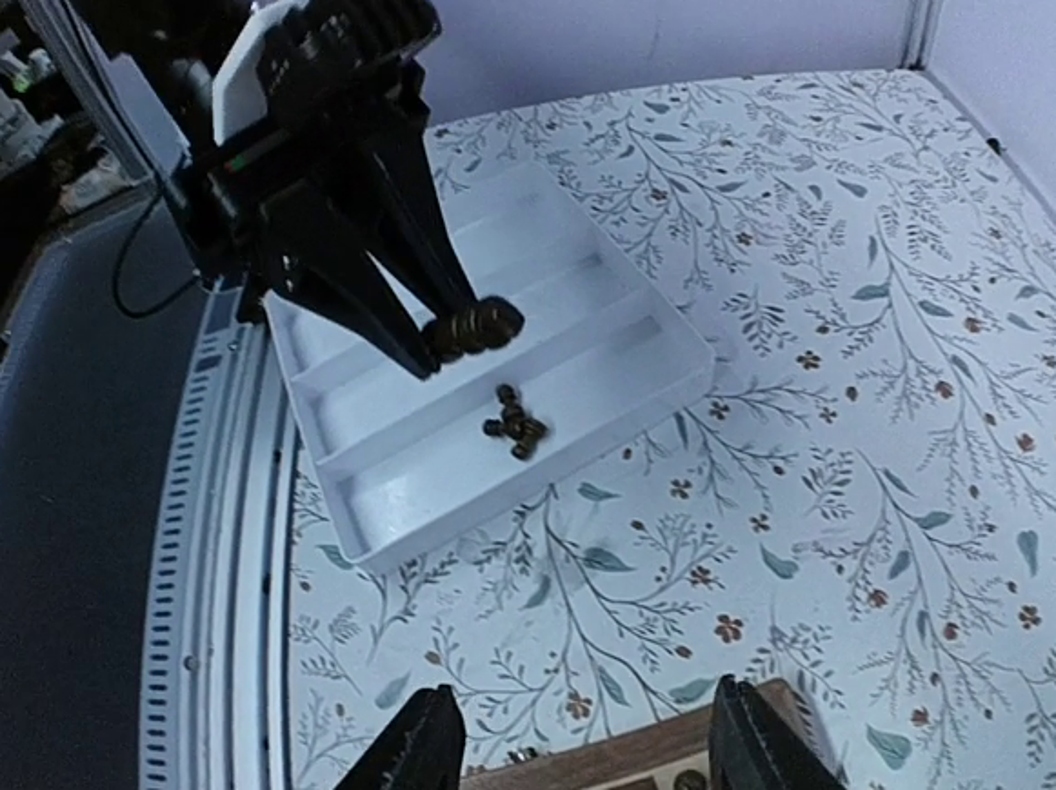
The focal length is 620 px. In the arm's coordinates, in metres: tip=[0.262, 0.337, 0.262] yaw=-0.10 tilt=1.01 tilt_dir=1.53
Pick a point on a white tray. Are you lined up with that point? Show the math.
White tray: pixel (604, 360)
Where the gripper would land if it went straight down: (630, 737)
Error right in the picture ≈ -0.005 m
Error up in the picture ≈ 0.251 m
Picture right, in the arm's axes = (cos(yaw), sin(yaw)) = (cos(-0.10), sin(-0.10)) = (0.995, -0.100)
Picture up, in the arm's axes = (-sin(yaw), cos(yaw)) = (0.100, 0.995)
Move = error right × picture right + error up × picture up = -0.005 × (0.995, -0.100) + 0.251 × (0.100, 0.995) = (0.020, 0.250) m
Goal = tip + move = (0.262, 0.337) + (0.020, 0.250) = (0.282, 0.587) m
Length of the move = √(0.020² + 0.250²) = 0.251 m
Lined up (within 0.02 m)? 0.251 ≥ 0.02, so no
